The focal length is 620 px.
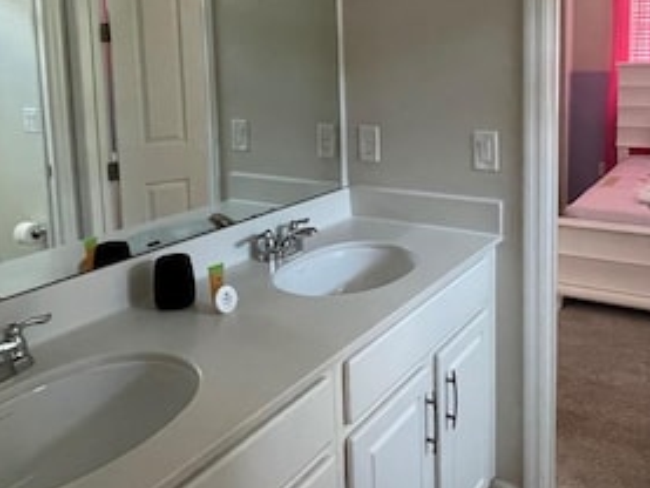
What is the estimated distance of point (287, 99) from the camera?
6.14ft

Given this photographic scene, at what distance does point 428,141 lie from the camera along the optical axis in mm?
1823

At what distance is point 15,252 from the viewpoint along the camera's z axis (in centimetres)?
131

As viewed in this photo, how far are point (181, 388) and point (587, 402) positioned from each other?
6.14 feet

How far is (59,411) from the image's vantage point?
1186 mm

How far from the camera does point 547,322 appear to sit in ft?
5.82

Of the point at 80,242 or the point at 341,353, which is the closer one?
the point at 341,353

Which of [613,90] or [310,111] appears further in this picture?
[613,90]

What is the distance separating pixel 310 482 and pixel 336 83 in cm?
120

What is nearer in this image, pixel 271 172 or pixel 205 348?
pixel 205 348

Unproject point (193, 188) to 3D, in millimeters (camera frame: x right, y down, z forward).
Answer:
(-326, -159, 1659)

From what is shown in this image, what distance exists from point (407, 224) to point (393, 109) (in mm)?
363

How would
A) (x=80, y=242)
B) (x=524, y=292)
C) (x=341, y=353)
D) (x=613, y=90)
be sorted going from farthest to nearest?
(x=613, y=90)
(x=524, y=292)
(x=80, y=242)
(x=341, y=353)

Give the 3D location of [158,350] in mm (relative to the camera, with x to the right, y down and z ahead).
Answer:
(-289, 178, 1226)

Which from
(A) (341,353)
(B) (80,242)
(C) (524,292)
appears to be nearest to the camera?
(A) (341,353)

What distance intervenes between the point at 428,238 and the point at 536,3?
28.5 inches

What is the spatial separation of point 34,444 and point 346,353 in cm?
53

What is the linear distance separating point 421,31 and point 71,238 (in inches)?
41.9

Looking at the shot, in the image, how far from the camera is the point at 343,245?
1.81 meters

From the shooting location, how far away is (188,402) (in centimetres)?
110

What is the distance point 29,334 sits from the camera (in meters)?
1.29

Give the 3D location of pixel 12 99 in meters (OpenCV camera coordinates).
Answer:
(-0.60, -0.30, 1.28)

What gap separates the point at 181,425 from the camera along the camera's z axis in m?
0.98
